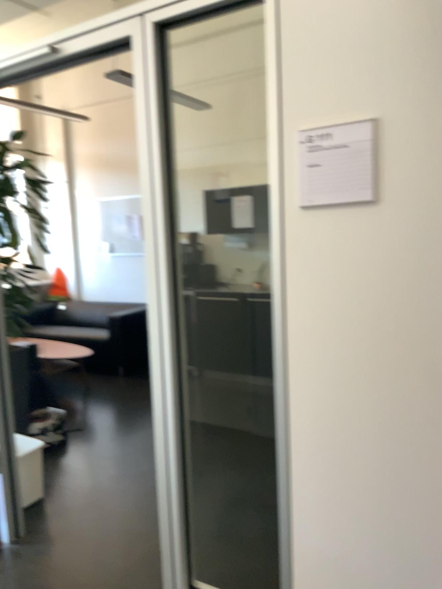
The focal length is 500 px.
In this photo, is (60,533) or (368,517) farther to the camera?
(60,533)

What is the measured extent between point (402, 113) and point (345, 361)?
68cm

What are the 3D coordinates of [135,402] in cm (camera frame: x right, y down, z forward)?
(-75, 96, 436)

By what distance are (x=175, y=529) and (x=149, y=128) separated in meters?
1.42

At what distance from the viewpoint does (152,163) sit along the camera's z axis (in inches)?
66.7

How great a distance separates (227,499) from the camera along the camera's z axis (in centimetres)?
269

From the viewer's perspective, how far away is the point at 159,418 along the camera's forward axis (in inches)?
70.7

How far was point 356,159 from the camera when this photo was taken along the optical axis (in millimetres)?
1325

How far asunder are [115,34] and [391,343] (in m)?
1.36

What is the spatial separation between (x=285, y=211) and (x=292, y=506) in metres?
0.90

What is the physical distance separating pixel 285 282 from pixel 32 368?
2617 millimetres

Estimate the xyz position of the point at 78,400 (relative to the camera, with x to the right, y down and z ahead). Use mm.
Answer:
(-1252, 938, 4340)

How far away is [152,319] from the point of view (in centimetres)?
177

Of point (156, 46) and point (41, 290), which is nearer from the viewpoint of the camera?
point (156, 46)

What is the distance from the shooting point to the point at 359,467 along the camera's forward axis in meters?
1.43

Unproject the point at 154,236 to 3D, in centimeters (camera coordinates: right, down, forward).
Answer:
(-23, -19, 172)

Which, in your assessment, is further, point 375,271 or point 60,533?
point 60,533

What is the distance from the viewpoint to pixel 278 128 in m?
1.42

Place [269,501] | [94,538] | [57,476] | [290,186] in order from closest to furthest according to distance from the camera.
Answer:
[290,186], [94,538], [269,501], [57,476]

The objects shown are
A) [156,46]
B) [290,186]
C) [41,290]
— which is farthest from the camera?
[41,290]

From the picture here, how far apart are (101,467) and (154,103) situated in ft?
7.63

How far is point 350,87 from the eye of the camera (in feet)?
4.30

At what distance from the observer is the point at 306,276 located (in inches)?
56.6
